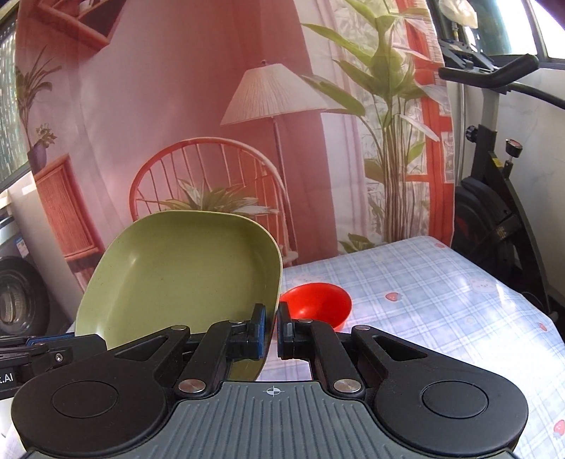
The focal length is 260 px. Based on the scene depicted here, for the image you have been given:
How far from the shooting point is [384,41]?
0.442m

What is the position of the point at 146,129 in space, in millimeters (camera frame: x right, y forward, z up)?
(-286, 521, 272)

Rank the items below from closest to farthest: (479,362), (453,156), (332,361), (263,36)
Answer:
(332,361) < (479,362) < (263,36) < (453,156)

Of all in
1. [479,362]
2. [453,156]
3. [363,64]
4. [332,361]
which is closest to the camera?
[332,361]

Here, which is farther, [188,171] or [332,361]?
[188,171]

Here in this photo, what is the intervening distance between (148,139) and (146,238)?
460 millimetres

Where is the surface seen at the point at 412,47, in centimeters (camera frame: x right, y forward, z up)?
(35.4, 44.5, 49.8)

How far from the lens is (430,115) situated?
52.9 centimetres

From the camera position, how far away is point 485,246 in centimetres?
59.1

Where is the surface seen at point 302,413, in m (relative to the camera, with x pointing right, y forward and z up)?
(0.007, 0.047, -0.035)

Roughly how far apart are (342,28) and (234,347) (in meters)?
0.659

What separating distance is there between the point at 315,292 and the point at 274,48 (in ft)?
1.673

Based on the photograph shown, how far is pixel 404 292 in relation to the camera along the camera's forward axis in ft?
1.360

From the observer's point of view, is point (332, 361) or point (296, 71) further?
point (296, 71)

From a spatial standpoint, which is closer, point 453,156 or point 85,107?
point 85,107

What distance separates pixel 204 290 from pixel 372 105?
22.82 inches

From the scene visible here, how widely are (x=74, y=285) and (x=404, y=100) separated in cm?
161.3

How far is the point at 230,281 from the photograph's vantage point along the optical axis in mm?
168

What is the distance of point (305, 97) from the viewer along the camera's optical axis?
51.2cm

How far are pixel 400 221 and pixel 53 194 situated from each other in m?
0.990

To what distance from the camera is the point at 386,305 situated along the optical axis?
400 millimetres

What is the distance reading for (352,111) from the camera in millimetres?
530

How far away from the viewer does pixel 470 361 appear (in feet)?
0.832
